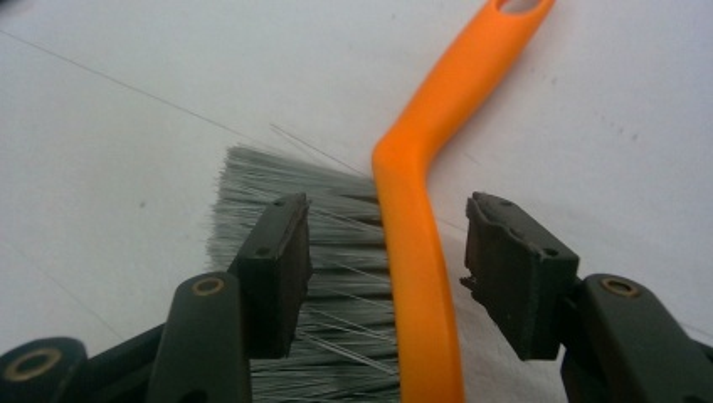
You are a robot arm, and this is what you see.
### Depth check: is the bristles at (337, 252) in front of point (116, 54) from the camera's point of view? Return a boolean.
true

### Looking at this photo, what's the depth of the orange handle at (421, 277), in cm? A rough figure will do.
~9 centimeters

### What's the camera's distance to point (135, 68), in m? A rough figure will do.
~0.20 meters

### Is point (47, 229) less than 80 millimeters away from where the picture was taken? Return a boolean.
false

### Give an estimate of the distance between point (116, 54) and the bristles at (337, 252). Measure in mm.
~185 millimeters

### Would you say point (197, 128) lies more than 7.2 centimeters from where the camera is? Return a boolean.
true

